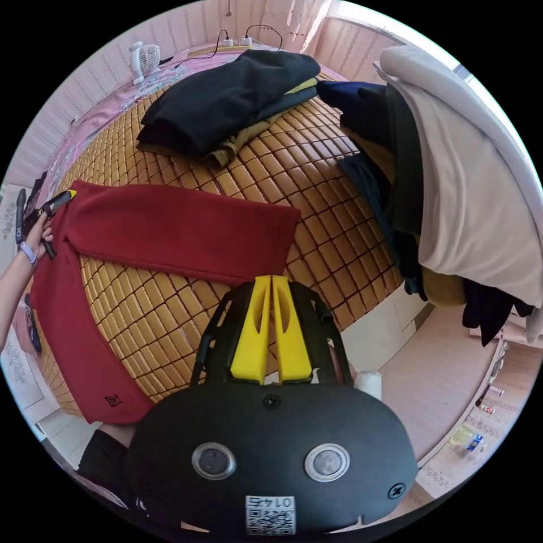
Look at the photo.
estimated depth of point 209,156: 16.7 cm
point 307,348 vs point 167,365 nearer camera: point 307,348
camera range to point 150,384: 17.7 cm
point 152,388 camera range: 17.7 cm
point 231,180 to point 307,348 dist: 21.1 cm
